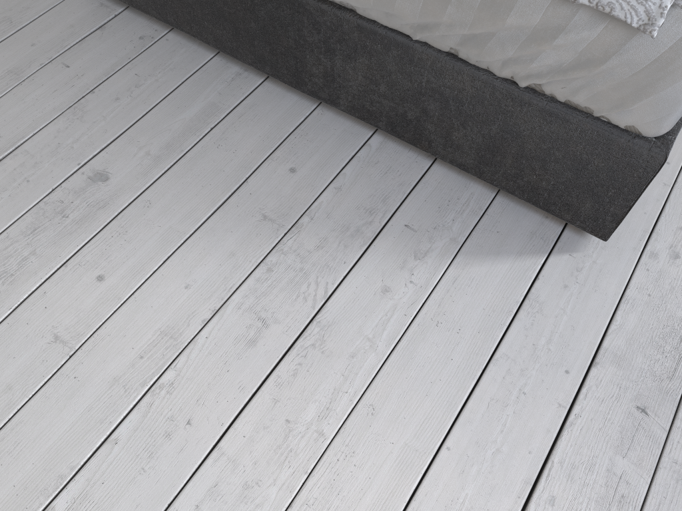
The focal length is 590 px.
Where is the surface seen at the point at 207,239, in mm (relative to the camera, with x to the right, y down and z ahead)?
(-301, -31, 1329)

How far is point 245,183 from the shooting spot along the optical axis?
1.42m

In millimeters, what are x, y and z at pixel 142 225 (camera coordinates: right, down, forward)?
(-452, -63, 1342)

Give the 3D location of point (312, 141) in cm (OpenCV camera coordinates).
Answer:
(-7, -28, 149)

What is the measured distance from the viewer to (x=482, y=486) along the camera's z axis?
1.06 meters

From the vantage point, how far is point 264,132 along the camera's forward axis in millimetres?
1502

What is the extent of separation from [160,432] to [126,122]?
2.67 ft

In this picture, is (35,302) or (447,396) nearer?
(447,396)

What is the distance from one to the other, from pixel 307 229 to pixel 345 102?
0.35 m

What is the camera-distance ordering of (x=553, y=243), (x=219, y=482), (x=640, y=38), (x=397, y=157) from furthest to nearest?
(x=397, y=157) > (x=553, y=243) > (x=219, y=482) > (x=640, y=38)

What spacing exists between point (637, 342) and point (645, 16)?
64cm

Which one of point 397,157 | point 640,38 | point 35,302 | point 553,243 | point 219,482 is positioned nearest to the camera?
point 640,38

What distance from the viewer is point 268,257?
130 centimetres

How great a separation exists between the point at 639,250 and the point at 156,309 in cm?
107

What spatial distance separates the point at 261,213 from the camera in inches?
54.0

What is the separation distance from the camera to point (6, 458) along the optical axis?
3.48ft

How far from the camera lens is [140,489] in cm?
104

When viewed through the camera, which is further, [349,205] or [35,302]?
[349,205]

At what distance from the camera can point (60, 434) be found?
3.57 ft

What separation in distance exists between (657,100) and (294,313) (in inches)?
30.8

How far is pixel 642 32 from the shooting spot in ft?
3.09

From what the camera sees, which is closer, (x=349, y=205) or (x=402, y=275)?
(x=402, y=275)

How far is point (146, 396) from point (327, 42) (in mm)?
857
